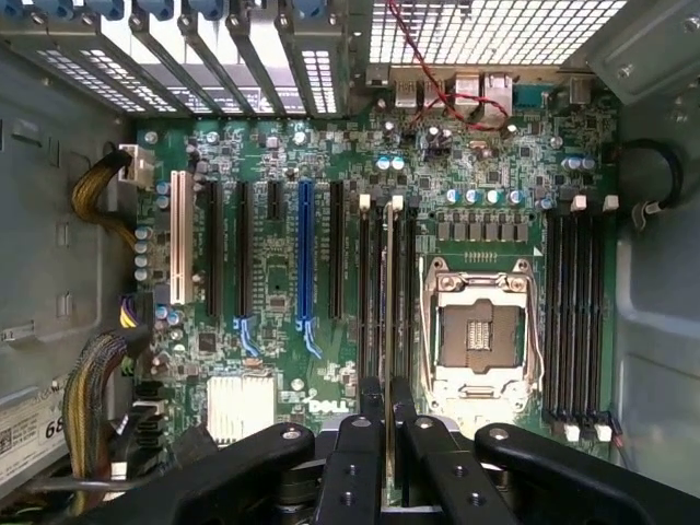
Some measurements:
Q: Pick the nearer of the CPU socket seen at (481, 328) and the spot at (346, 473). Format: JSON
A: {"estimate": "spot at (346, 473)"}
Q: Which is further into the scene, the spot at (67, 399) or the ram seen at (389, 284)? Format: JSON
A: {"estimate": "ram seen at (389, 284)"}
Q: Tell which is farther away: the spot at (132, 208) or the spot at (491, 496). Format: JSON
A: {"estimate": "spot at (132, 208)"}
Q: Between the ram seen at (389, 284) and the CPU socket seen at (481, 328), how far is it (metres)? Format: JSON
A: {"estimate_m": 0.068}
